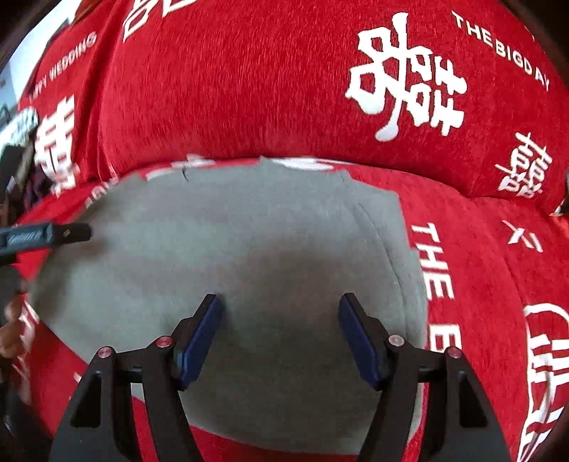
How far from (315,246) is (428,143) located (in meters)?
0.247

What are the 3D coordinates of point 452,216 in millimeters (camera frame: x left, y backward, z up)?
(-230, -223, 35)

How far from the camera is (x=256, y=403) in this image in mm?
96

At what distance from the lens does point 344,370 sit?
10.6 centimetres

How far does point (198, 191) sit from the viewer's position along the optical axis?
0.252m

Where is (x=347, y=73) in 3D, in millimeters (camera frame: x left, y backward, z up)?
(-85, -203, 212)

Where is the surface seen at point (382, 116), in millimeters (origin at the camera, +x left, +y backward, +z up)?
(-136, -230, 165)

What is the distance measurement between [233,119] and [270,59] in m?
0.102

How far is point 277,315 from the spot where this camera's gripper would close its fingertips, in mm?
9

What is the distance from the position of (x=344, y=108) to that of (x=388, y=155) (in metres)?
0.099

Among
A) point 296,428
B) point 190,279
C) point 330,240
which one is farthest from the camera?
point 330,240

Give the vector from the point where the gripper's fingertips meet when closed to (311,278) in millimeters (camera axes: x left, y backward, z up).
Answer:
(-21, -19, 12)

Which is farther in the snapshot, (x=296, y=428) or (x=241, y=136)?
(x=241, y=136)

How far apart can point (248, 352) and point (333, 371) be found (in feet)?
0.165

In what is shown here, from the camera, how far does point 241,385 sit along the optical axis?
0.337ft

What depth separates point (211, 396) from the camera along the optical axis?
0.097 meters

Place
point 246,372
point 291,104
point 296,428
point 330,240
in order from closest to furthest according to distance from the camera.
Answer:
point 296,428
point 246,372
point 330,240
point 291,104

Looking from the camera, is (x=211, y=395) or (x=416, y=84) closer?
(x=211, y=395)

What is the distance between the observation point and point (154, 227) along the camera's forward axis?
190 millimetres

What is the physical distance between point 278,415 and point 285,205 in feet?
0.569

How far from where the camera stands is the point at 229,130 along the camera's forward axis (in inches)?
11.34

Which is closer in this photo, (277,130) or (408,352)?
(408,352)

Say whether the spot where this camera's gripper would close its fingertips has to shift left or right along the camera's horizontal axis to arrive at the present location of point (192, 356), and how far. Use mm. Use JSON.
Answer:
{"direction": "left", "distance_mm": 35}

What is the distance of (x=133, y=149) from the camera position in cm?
32.9

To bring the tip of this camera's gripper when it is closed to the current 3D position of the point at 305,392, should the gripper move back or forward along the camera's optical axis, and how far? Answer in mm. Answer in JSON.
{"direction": "back", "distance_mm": 30}

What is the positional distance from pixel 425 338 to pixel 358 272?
6.8cm

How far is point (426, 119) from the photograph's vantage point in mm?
213
